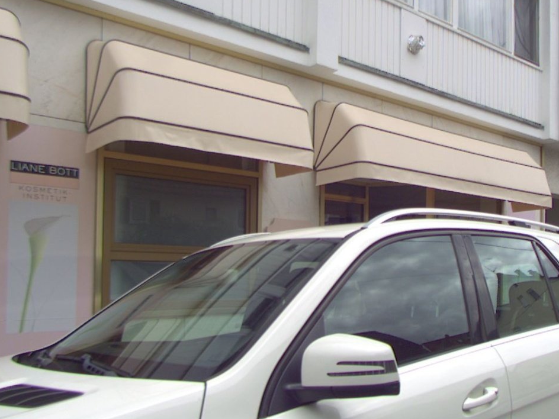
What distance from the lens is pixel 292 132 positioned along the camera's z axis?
5449mm

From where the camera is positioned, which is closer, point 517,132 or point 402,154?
point 402,154

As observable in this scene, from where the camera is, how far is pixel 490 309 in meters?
3.20

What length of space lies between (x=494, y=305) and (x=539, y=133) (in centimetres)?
682

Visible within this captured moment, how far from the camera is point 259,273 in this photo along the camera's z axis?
230 cm

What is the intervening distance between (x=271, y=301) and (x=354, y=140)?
3.06m

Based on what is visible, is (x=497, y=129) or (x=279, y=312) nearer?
(x=279, y=312)

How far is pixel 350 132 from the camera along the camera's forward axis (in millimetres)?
6139

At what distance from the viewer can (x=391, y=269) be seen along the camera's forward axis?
2210mm

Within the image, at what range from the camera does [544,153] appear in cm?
945

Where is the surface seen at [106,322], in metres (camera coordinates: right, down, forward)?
(-0.83, 0.53, 2.89)

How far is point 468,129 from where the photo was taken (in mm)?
8317

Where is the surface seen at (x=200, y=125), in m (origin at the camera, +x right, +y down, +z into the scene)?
(-0.61, -0.63, 4.77)

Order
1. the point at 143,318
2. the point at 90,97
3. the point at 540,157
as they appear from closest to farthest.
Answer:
the point at 143,318
the point at 90,97
the point at 540,157

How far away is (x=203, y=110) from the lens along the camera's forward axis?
4.94 metres

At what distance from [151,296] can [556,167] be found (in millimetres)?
8907

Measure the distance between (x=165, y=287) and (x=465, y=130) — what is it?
20.7 feet

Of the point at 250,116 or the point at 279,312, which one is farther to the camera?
the point at 250,116

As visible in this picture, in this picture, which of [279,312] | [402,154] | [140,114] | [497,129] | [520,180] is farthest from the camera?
[497,129]

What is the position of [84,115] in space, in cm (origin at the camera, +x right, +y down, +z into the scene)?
(-162, -75, 515)

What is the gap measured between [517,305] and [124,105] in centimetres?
313

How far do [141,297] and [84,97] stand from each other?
9.14 ft

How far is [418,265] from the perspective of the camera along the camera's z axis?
2118mm
